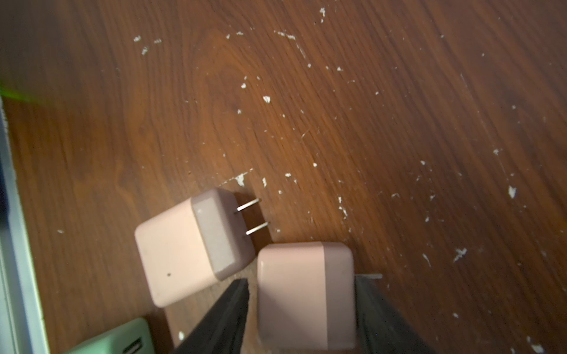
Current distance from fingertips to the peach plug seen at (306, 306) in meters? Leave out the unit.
0.007
